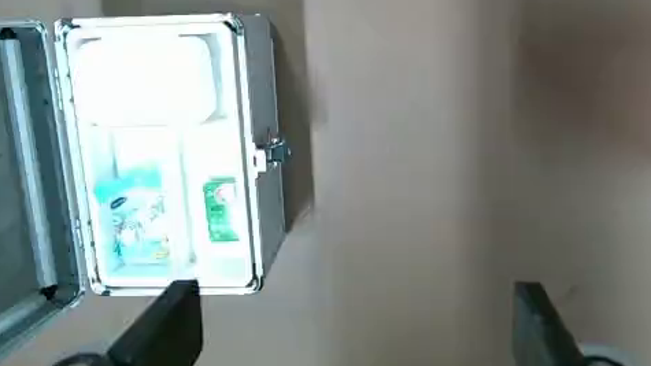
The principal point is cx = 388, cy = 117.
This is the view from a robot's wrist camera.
Find the displacement vector from the gripper fingertips to the lid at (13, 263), in centimetres, with components along the camera axes, x right, y down, z forward.
[-30.6, 7.2, 28.5]

